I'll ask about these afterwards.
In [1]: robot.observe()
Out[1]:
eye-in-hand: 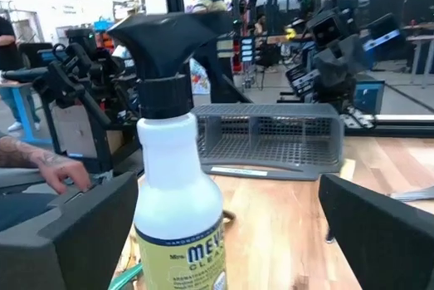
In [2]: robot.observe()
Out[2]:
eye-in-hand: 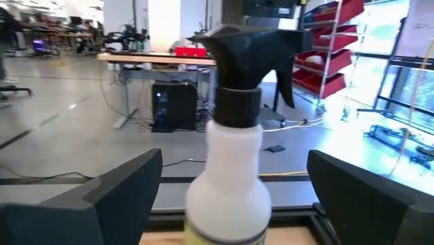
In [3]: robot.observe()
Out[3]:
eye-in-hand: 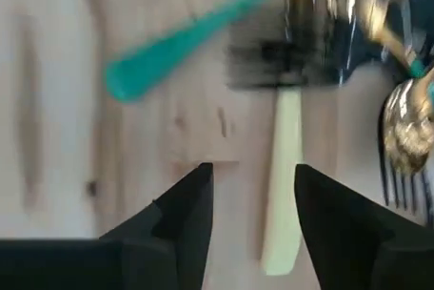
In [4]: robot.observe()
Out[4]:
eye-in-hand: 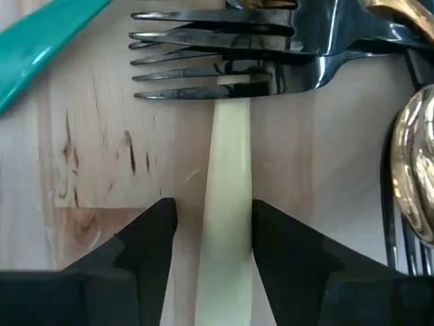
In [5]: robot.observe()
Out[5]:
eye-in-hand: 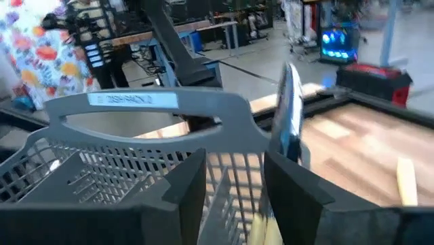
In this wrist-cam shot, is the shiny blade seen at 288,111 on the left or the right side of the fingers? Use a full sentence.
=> With the gripper as reference, the shiny blade seen at 288,111 sits to the right.
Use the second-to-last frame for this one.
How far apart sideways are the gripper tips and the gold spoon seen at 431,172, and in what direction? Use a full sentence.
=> Centering the tool tip on the gold spoon seen at 431,172 calls for a sideways translation of 0.062 m right.
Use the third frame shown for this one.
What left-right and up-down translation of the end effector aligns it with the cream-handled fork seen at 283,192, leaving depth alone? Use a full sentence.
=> The alignment correction needed for the cream-handled fork seen at 283,192 in the gripper frame is 0.020 m right and 0.039 m down.
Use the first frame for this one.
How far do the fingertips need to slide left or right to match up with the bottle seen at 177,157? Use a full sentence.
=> The arm's lateral step to align the jaws with the bottle seen at 177,157 is 0.027 m left.
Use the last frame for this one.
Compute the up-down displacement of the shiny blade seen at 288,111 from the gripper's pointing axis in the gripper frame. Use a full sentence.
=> The gripper's vertical error to the shiny blade seen at 288,111, expressed in its own frame, is 0.016 m up.
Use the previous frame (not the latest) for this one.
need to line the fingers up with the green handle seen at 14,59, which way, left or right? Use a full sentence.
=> For alignment with the green handle seen at 14,59, the direction of travel is left.
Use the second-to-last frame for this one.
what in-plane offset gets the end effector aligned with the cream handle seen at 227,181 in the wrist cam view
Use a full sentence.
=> The alignment correction needed for the cream handle seen at 227,181 in the gripper frame is 0.003 m right and 0.018 m up.
